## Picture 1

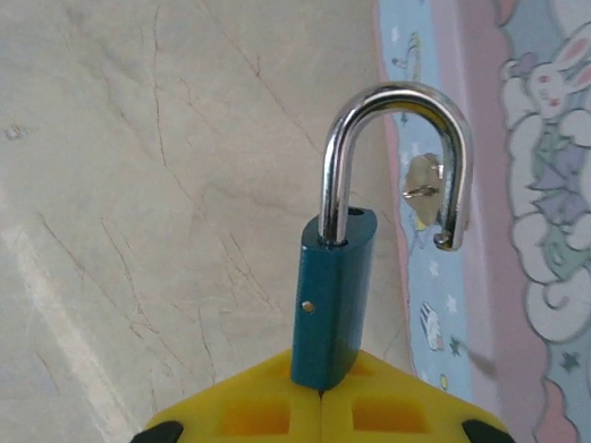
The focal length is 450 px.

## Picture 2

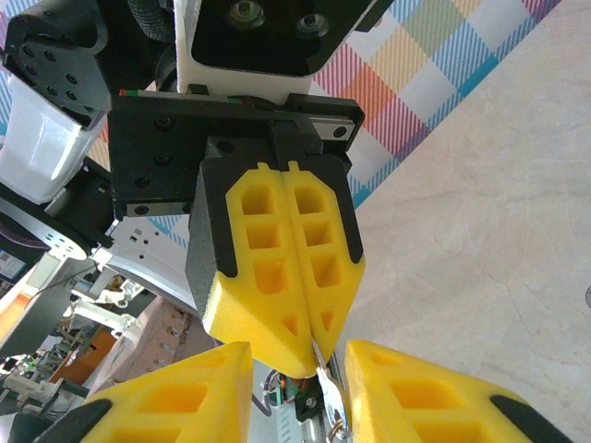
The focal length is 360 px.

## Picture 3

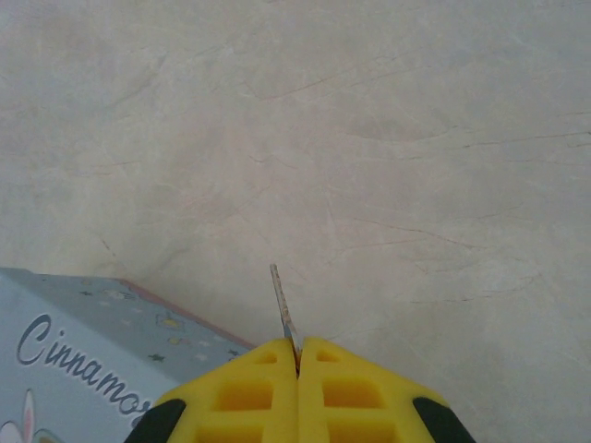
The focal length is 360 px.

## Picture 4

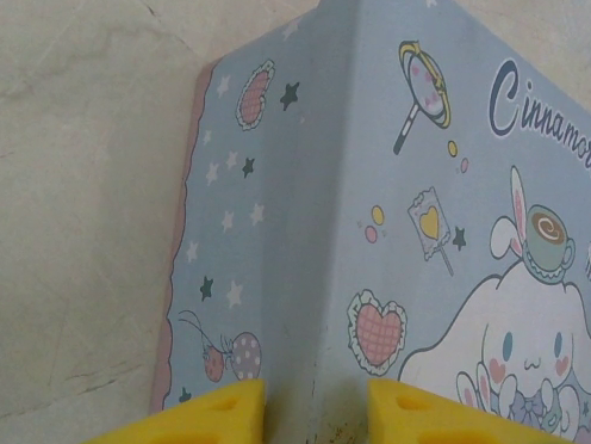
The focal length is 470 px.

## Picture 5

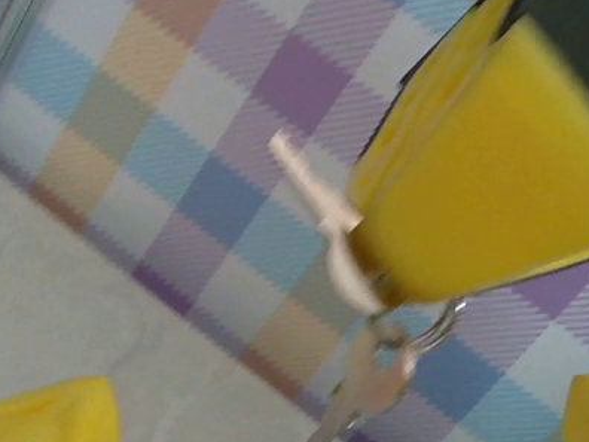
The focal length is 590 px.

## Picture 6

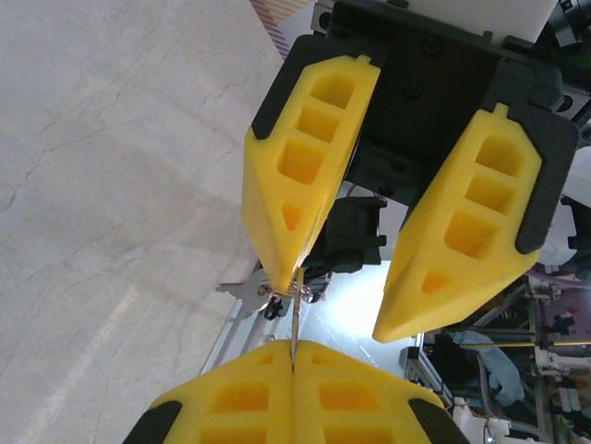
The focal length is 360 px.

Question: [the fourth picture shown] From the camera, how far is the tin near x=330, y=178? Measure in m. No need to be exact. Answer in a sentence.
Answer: The tin near x=330, y=178 sits about 0.09 m away.

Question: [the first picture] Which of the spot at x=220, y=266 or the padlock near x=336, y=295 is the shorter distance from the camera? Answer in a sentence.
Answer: The padlock near x=336, y=295 is closest.

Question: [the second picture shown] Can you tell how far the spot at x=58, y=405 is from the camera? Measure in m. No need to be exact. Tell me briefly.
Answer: Depth: 2.28 m.

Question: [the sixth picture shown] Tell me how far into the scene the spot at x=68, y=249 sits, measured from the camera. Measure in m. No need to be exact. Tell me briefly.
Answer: Approximately 0.30 m.

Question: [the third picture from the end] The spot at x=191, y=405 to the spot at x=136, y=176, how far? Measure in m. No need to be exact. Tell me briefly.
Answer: 0.08 m

